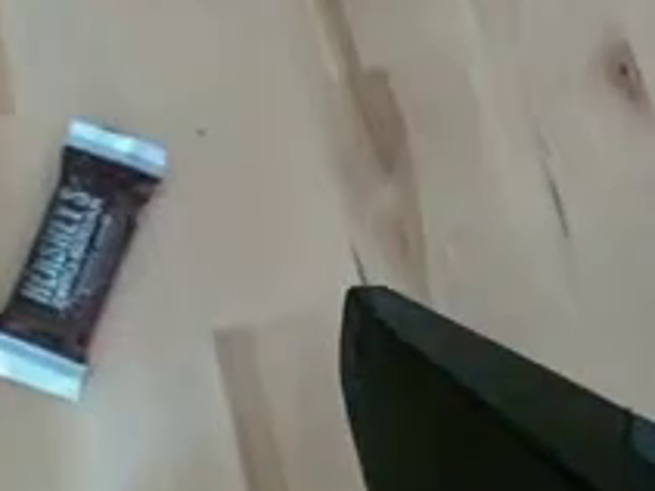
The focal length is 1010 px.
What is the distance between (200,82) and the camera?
30.1 cm

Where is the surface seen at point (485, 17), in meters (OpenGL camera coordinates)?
(0.044, 0.065, -0.303)

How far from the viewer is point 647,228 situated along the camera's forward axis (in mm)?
292

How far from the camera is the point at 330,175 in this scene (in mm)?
295

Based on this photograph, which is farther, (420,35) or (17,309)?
(420,35)

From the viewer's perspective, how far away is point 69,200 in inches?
11.19

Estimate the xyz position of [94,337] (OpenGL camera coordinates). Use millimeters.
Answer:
(-67, -27, -288)

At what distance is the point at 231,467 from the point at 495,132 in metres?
0.12

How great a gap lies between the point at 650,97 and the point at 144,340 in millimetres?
153

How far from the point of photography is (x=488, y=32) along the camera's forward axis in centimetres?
30.2

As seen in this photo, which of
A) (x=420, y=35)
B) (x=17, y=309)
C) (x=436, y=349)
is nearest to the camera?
(x=436, y=349)

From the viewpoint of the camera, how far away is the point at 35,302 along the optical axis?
281mm

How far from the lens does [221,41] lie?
0.30 m

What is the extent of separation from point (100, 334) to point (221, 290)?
0.04 meters

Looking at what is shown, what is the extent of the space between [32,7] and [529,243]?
0.16 meters

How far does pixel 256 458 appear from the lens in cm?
28.2

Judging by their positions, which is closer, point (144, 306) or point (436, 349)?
point (436, 349)
